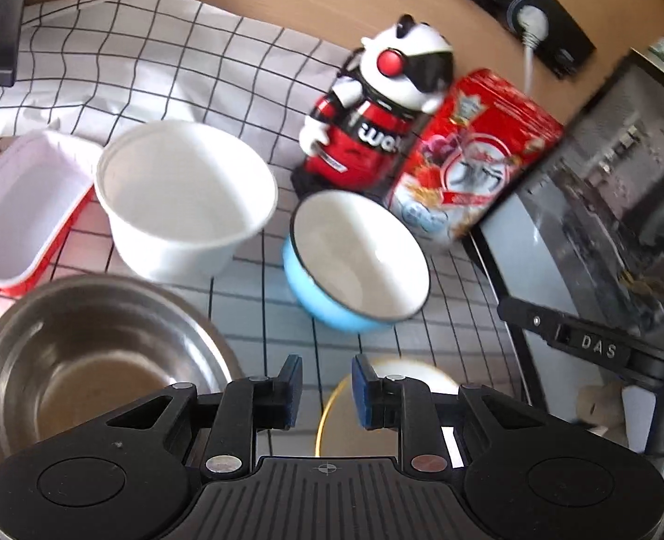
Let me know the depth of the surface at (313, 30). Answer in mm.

Seen from the camera, the surface at (313, 30) lies at a depth of 333 millimeters.

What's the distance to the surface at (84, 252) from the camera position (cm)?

From the lens, the surface at (84, 252) is about 25 centimeters away.

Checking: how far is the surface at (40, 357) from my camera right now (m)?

In camera coordinates, the surface at (40, 357) has a depth of 0.16 meters.

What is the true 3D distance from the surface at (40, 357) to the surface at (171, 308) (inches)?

From the surface at (40, 357) to the surface at (171, 308) it is 4 inches.

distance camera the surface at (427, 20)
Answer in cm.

The surface at (427, 20) lies at roughly 33 centimeters from the camera.

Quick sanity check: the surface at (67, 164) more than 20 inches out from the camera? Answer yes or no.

no

